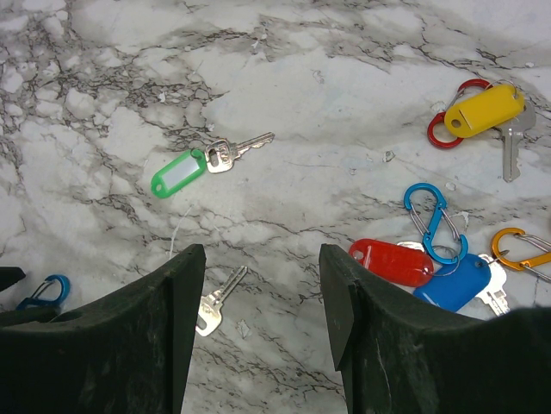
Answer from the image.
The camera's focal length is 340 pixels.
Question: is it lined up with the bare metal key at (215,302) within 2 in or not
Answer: No

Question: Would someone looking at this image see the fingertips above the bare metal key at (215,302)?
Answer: Yes

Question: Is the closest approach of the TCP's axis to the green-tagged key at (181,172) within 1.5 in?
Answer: No

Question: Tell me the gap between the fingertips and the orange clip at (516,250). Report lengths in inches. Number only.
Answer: 5.8

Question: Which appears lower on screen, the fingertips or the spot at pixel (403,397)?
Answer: The spot at pixel (403,397)

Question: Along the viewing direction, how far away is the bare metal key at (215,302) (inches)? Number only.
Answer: 8.8

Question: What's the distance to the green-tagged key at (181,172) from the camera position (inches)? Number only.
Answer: 9.9

